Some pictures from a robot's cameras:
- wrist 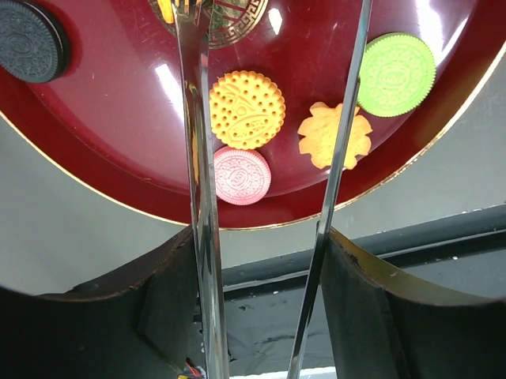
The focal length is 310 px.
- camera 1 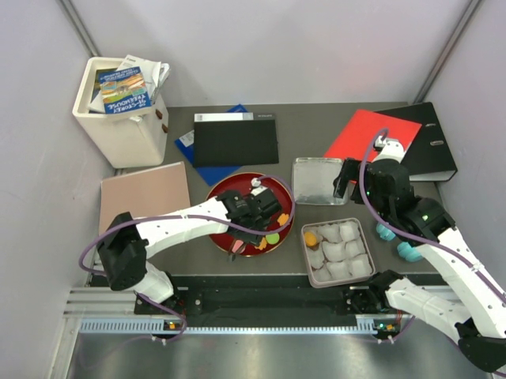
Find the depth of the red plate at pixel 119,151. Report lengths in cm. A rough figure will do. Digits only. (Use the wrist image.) 22
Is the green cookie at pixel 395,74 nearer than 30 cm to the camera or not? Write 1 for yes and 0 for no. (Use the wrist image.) 1
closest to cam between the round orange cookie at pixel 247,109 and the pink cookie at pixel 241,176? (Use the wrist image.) round orange cookie
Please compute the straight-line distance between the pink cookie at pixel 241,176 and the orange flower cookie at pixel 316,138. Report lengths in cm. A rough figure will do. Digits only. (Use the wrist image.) 6
